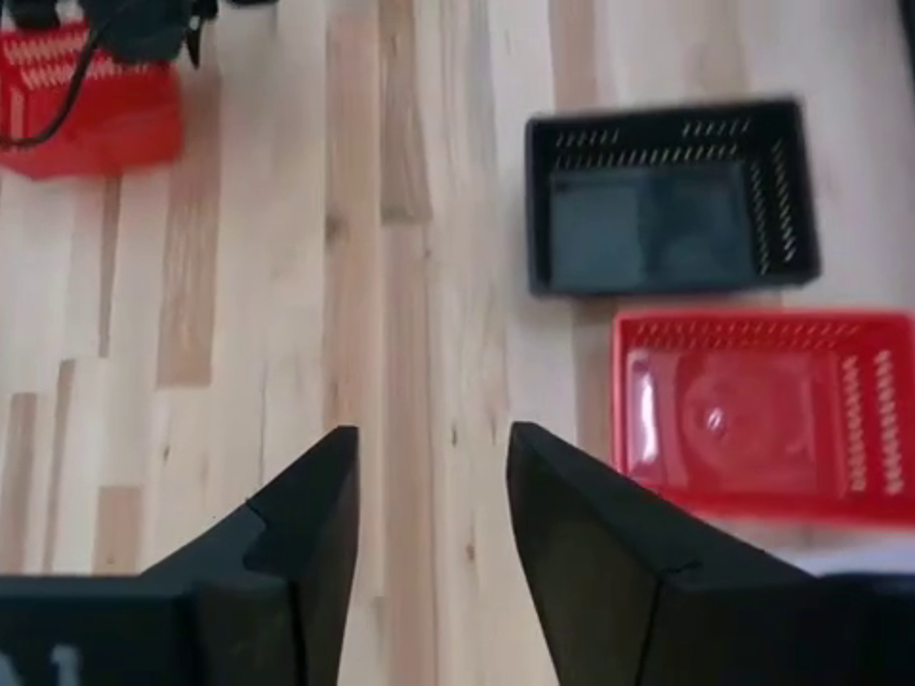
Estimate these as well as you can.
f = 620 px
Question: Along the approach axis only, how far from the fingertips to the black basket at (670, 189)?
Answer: ~34.5 centimetres.

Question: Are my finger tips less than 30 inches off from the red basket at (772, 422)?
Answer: Yes.

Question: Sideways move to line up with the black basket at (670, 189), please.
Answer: Right 19.7 centimetres.

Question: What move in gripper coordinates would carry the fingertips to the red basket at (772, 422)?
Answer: Right 24.4 centimetres / down 12.7 centimetres / forward 25.2 centimetres.

